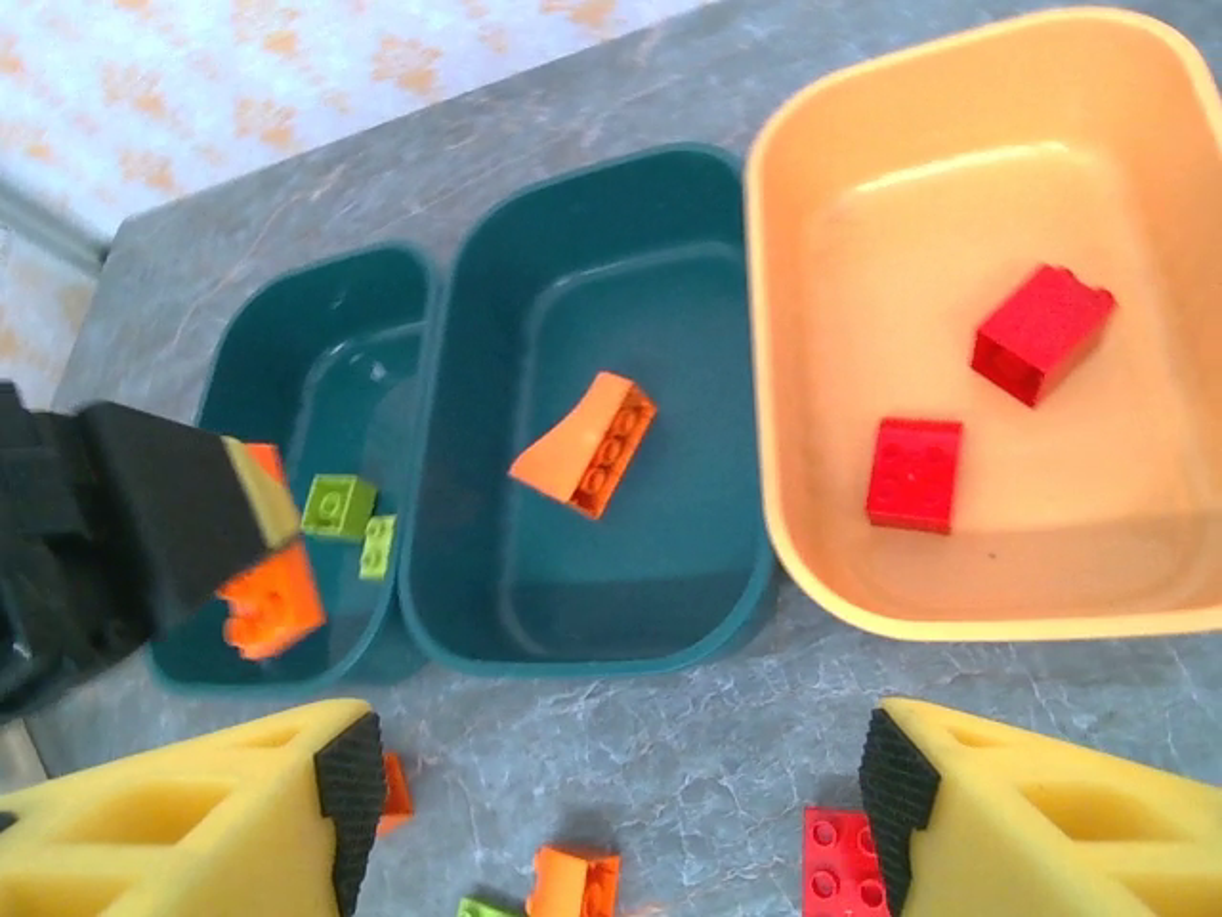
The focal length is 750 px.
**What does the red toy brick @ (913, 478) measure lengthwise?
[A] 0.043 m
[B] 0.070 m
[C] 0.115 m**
A

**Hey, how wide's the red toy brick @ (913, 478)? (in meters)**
0.030 m

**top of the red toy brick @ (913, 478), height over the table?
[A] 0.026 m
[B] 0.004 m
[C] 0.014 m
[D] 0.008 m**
A

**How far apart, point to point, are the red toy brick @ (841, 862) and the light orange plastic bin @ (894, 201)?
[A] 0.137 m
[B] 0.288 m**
B

